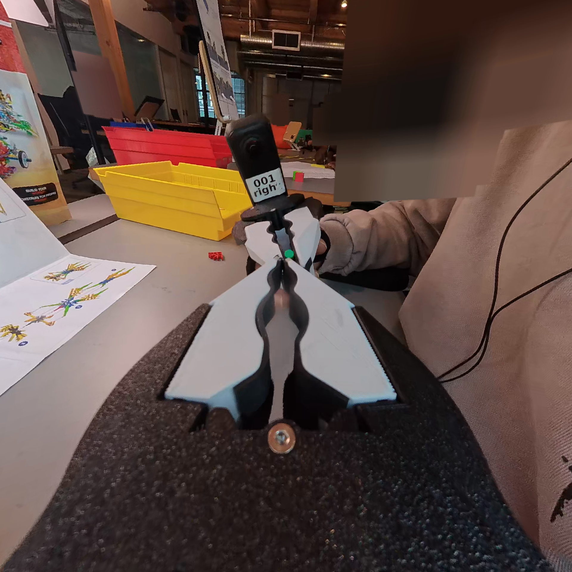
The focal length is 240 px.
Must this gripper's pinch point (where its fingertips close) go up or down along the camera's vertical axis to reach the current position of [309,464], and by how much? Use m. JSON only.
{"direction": "down", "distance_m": 0.050}

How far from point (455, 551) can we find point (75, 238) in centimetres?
60.0

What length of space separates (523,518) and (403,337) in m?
0.17

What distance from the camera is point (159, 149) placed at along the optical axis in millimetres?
657

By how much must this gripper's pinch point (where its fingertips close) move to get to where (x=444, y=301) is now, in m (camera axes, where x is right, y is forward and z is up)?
(0.153, 0.079, -0.030)

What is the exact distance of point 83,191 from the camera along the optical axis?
288.4cm

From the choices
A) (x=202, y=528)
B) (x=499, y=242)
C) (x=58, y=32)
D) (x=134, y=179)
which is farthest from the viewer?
(x=58, y=32)

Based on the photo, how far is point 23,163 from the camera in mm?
415

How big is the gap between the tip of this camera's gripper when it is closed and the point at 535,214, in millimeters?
181

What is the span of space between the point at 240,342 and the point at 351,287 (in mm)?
324

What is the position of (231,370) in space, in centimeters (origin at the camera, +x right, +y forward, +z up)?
(-1.6, 7.1, -2.5)

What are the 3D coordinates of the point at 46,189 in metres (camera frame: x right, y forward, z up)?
(-0.456, 0.458, 0.183)

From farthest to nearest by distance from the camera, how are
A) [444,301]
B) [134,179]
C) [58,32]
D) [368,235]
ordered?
1. [58,32]
2. [134,179]
3. [368,235]
4. [444,301]

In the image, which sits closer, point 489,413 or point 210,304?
point 210,304

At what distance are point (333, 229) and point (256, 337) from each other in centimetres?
28.7

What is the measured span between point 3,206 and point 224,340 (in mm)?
452

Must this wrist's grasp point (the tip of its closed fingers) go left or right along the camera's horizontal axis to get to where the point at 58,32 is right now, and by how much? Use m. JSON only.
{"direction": "left", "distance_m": 0.615}

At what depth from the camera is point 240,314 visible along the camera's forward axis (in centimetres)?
9.3

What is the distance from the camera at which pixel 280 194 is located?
0.921ft

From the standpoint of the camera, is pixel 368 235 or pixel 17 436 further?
pixel 368 235

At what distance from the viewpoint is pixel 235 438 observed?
2.04 inches

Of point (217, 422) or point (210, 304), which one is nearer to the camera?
point (217, 422)

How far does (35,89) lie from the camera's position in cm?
330.5

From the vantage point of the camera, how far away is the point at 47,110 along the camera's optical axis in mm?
2647

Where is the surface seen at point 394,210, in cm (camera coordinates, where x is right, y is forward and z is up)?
(17.3, 38.1, 12.0)

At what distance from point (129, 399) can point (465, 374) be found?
23.0cm

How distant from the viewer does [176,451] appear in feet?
0.16
